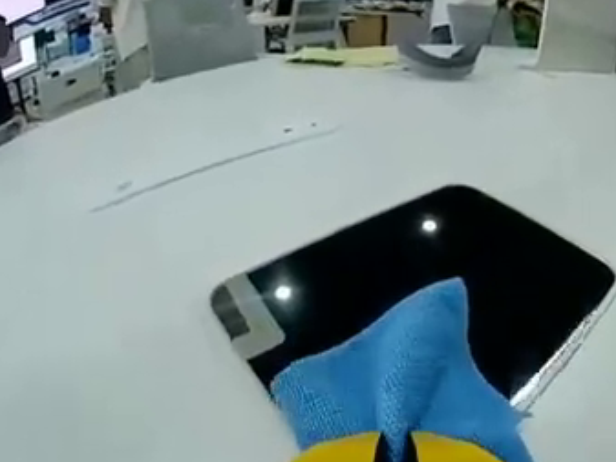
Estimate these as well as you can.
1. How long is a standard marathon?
A standard marathon is about 42.2 kilometres long.
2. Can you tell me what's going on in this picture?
A gripper with yellow tips holds a blue cloth against a flat, shiny black device lying on a white table, with a cluttered workspace behind.
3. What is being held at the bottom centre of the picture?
A blue cloth.
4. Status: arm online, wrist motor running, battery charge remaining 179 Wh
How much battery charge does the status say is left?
The status says 179 Wh of battery charge is left.
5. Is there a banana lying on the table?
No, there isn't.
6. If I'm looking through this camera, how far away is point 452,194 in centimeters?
29.6 cm
